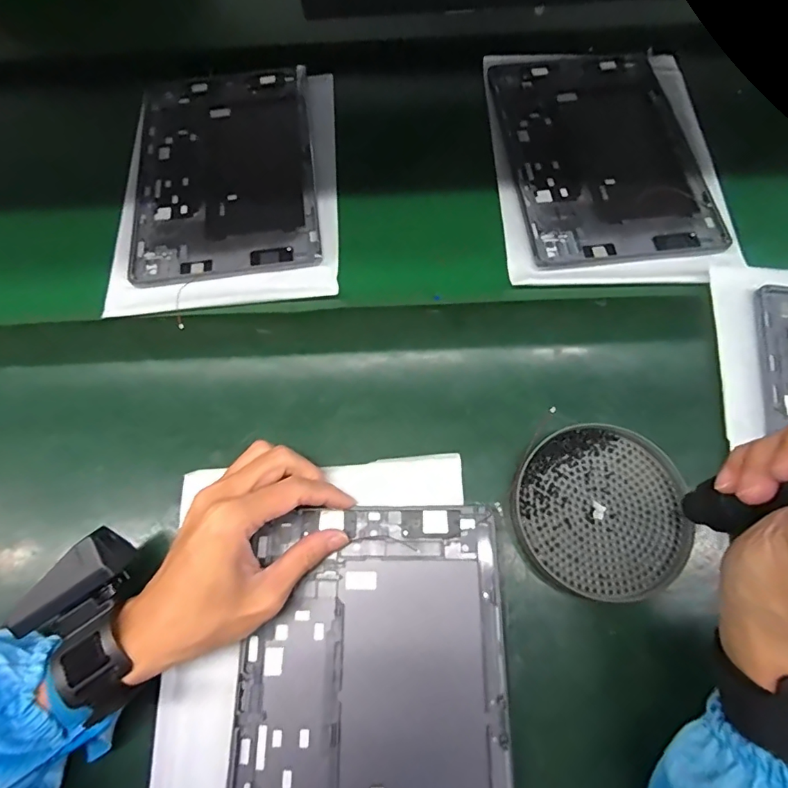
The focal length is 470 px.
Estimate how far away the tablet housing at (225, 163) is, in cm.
44.9
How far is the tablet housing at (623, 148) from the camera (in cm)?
44.2
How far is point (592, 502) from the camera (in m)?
0.309
